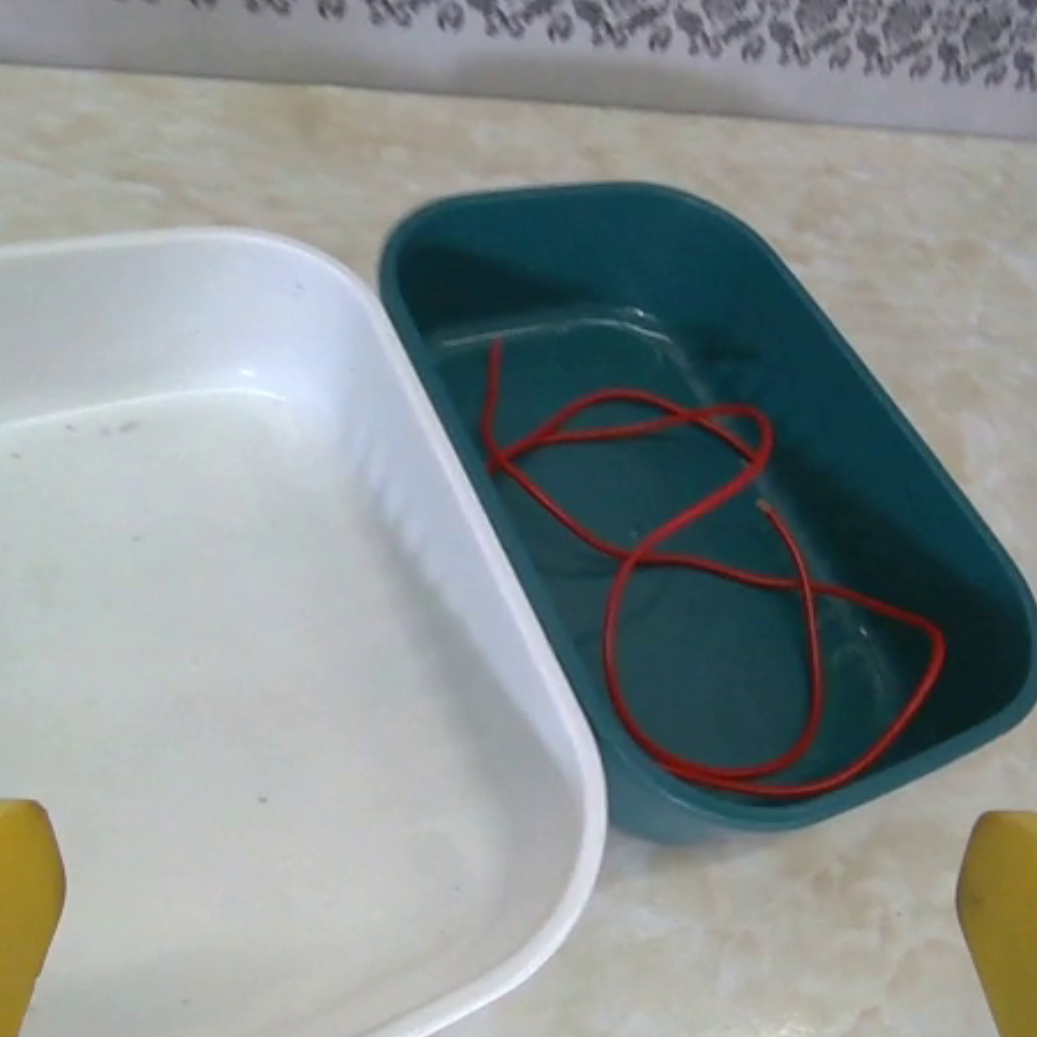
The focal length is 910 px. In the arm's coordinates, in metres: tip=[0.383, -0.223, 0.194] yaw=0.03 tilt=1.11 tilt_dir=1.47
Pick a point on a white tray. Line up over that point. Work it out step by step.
White tray: at (130, 655)
Spot straight below the gripper: (359, 1015)
Offset right in the picture ≈ -0.072 m
Offset up in the picture ≈ 0.102 m
Picture right, in the arm's axes = (cos(yaw), sin(yaw)) = (cos(0.03), sin(0.03)) = (1.000, 0.030)
Picture up, in the arm's axes = (-sin(yaw), cos(yaw)) = (-0.030, 1.000)
Move = offset right * picture right + offset up * picture up = -0.072 * (1.000, 0.030) + 0.102 * (-0.030, 1.000) = (-0.075, 0.100) m
Target = tip + move = (0.383, -0.223) + (-0.075, 0.100) = (0.308, -0.123) m
Length of the move = sqrt((-0.075)^2 + 0.100^2) = 0.125 m
Lined up to begin with (within 0.02 m)? 0.125 >= 0.02, so no
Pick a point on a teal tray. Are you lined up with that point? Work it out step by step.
Teal tray: at (934, 540)
Spot straight below the gripper: (359, 1015)
Offset right in the picture ≈ 0.185 m
Offset up in the picture ≈ 0.155 m
Picture right, in the arm's axes = (cos(yaw), sin(yaw)) = (cos(0.03), sin(0.03)) = (1.000, 0.030)
Picture up, in the arm's axes = (-sin(yaw), cos(yaw)) = (-0.030, 1.000)
Move = offset right * picture right + offset up * picture up = 0.185 * (1.000, 0.030) + 0.155 * (-0.030, 1.000) = (0.180, 0.161) m
Target = tip + move = (0.383, -0.223) + (0.180, 0.161) = (0.563, -0.062) m
Length of the move = sqrt(0.180^2 + 0.161^2) = 0.241 m
Lined up (within 0.02 m)? 0.241 >= 0.02, so no
